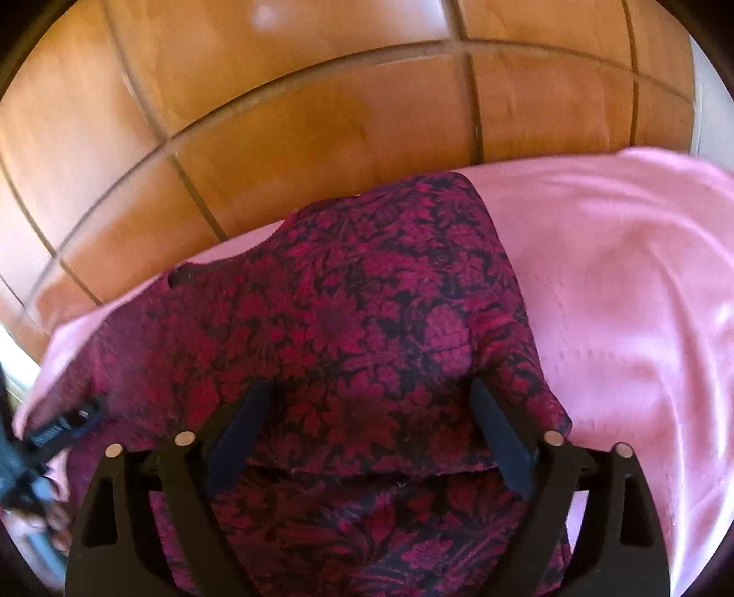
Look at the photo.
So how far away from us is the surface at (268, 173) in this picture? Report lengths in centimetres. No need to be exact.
Roughly 32 centimetres.

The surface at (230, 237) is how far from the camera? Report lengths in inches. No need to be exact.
15 inches from the camera.

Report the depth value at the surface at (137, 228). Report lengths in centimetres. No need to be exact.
About 33 centimetres.

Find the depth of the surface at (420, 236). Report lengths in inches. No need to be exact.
5 inches or so.

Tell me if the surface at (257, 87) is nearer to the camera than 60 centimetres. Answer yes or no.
Yes.

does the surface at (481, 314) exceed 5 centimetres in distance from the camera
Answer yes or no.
Yes.

